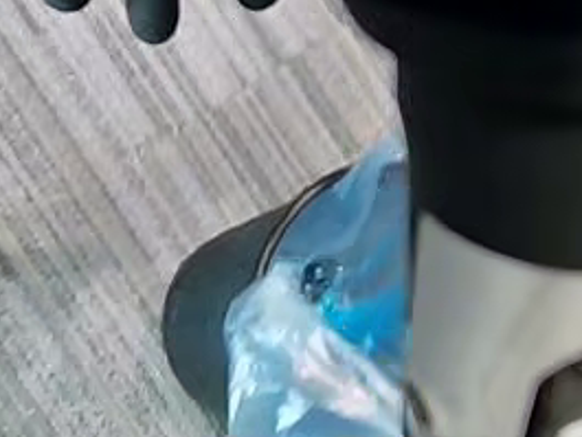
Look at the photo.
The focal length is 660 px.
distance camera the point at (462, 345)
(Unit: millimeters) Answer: 71 mm
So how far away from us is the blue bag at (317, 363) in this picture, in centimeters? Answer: 29.7 cm
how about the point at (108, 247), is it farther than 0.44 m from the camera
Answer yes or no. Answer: yes
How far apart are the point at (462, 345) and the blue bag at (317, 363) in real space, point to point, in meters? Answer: 0.232 m
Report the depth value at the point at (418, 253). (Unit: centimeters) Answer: 7.1 cm
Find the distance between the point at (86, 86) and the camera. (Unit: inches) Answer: 22.2 in
